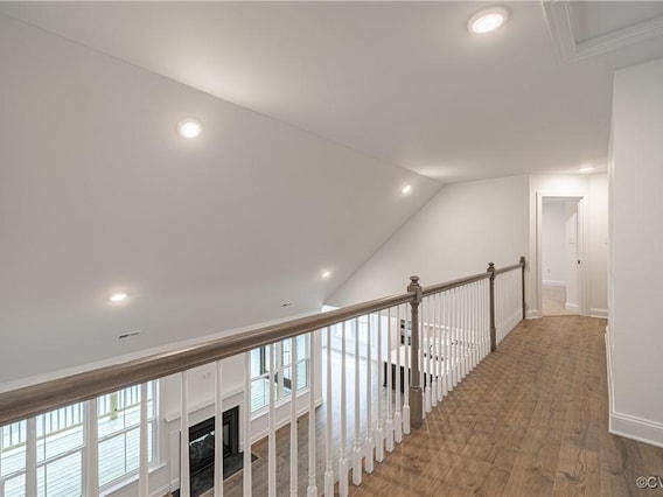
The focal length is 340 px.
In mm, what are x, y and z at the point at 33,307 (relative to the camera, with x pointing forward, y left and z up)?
(3306, 2876, -568)

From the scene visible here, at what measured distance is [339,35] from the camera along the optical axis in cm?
180

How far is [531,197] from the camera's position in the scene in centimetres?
526

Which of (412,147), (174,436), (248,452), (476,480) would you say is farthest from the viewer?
(174,436)

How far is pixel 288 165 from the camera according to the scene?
3577 millimetres

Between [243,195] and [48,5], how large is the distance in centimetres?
212

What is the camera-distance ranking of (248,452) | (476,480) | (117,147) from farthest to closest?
1. (117,147)
2. (476,480)
3. (248,452)

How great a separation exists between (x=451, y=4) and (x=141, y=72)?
6.08 feet

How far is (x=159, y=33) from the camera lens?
1777 millimetres

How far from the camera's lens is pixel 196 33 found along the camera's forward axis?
177 cm

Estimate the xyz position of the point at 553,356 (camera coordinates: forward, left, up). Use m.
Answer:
(3.56, -2.37, -1.15)

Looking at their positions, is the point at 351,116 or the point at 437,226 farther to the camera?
the point at 437,226

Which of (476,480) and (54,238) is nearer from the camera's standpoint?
(476,480)

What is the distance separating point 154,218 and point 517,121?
348 centimetres

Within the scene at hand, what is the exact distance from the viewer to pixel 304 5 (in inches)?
62.2

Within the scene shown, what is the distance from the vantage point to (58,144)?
2.27 metres

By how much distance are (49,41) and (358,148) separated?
2.71m

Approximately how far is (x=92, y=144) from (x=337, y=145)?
7.19ft

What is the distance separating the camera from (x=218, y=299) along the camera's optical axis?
508 centimetres

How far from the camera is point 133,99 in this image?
2.28m

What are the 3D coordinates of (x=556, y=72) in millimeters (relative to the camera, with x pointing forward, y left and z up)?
(2209, -1484, 1160)

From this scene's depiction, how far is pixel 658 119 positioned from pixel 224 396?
6.41m

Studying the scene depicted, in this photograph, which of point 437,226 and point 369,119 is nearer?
point 369,119
